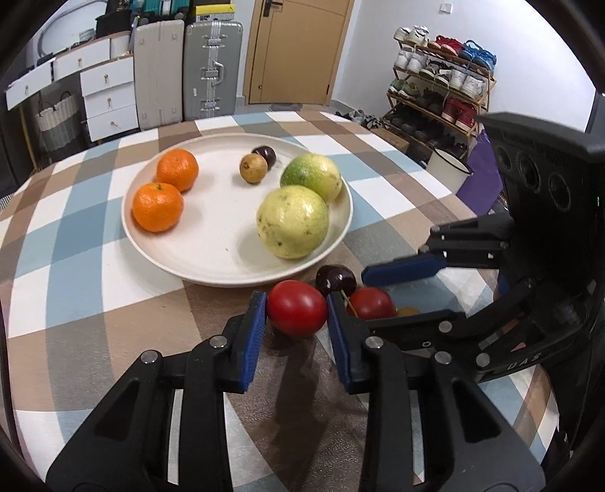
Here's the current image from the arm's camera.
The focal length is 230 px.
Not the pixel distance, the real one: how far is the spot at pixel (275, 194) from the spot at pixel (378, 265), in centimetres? ~9.3 cm
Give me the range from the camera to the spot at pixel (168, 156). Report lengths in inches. Maybe 8.0 in.
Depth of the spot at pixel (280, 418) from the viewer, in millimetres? Approximately 112 mm.
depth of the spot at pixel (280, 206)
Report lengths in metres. Roughly 0.160 m.
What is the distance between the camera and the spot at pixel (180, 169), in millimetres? Somewhere near 203 mm.
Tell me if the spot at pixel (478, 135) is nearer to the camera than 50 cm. No
